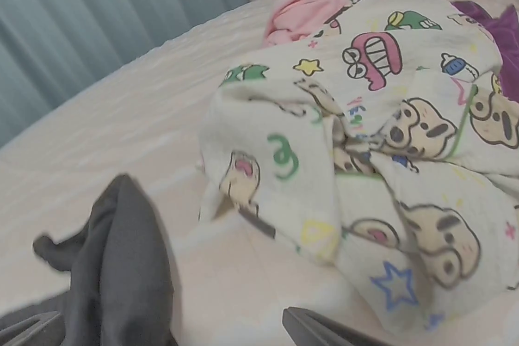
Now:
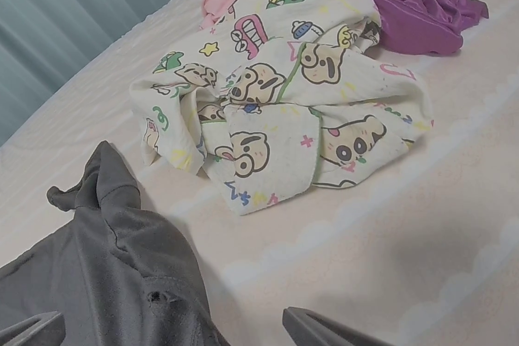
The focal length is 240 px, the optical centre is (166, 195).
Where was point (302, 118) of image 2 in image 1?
[492, 192]
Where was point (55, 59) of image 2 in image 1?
[59, 74]
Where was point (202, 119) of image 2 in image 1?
[335, 168]
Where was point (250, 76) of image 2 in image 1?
[409, 114]
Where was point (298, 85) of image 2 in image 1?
[469, 140]
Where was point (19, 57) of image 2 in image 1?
[23, 65]
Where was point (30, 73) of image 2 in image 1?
[32, 85]
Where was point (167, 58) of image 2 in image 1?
[242, 70]
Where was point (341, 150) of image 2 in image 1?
out of view
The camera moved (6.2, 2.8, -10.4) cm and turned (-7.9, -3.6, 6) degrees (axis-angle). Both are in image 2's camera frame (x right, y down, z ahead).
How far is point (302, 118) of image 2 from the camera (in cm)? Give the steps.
In image 1: (492, 192)
Lens distortion: too large to triangulate
Depth: about 14.7 cm
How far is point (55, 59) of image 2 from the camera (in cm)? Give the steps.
In image 1: (59, 74)
Lens distortion: too large to triangulate
Depth: about 122.0 cm
